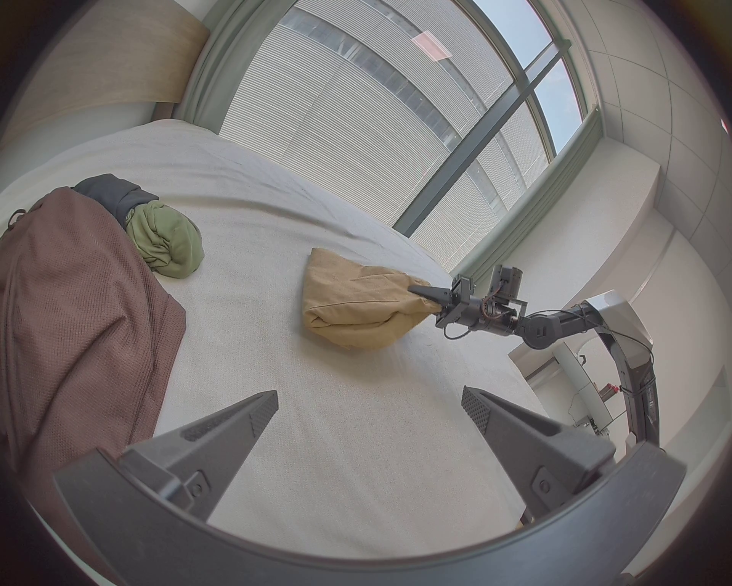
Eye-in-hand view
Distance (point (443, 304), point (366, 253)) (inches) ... 15.0
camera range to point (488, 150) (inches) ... 43.5
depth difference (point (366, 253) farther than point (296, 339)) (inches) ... 15.2
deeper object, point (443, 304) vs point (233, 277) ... point (443, 304)
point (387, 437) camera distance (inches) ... 8.8
